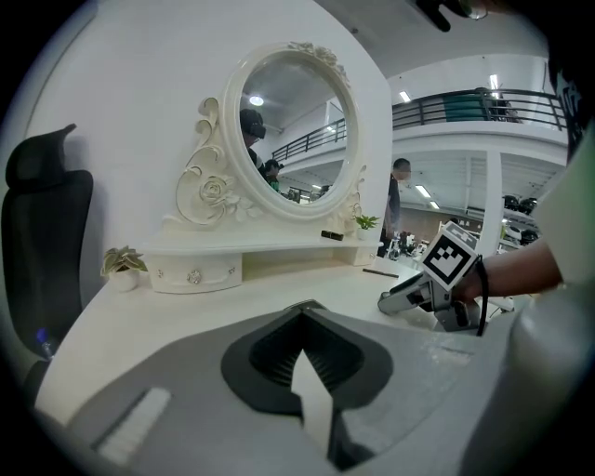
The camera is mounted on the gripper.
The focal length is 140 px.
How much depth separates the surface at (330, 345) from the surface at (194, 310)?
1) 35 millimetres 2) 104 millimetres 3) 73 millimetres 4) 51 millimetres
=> 2
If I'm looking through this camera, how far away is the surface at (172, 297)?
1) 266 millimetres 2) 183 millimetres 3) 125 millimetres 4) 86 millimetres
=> 2
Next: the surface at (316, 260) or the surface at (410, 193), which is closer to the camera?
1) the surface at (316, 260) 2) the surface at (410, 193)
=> 1
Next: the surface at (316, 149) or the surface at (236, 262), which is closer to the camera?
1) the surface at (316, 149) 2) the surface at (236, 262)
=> 2
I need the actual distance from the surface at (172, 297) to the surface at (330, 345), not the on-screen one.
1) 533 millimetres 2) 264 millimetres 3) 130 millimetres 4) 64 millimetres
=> 2
